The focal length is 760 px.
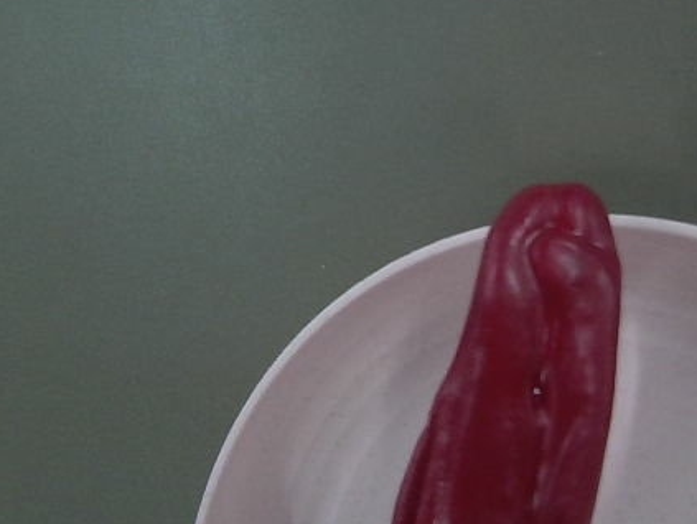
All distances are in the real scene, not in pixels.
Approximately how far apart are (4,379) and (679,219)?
23.2 centimetres

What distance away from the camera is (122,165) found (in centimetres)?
27.3

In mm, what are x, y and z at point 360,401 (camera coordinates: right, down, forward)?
(3, 38, 211)

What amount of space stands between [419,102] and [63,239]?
138mm

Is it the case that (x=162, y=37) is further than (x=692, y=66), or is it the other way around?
(x=162, y=37)

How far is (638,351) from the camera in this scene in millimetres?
188

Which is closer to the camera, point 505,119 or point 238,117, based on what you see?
point 505,119

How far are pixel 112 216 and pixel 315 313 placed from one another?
0.281 ft

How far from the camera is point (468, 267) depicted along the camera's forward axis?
192 mm

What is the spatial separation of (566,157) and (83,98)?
17.6 cm

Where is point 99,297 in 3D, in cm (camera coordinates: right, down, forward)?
(-8.4, 1.2, 27.0)

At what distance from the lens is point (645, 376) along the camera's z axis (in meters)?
0.188

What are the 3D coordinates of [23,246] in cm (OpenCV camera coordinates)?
(-11.6, -0.6, 28.7)

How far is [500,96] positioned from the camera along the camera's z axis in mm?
219

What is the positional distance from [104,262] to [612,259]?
0.178m

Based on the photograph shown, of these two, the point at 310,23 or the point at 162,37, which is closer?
the point at 310,23

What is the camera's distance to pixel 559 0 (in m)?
0.215

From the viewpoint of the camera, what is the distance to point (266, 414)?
20.6 centimetres

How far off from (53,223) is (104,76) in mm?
56

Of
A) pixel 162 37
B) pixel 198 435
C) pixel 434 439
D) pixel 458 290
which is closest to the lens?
pixel 434 439

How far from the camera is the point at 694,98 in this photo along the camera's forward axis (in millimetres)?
197

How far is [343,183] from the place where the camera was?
0.237 metres

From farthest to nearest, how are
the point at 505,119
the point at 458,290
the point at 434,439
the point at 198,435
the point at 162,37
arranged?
1. the point at 162,37
2. the point at 198,435
3. the point at 505,119
4. the point at 458,290
5. the point at 434,439
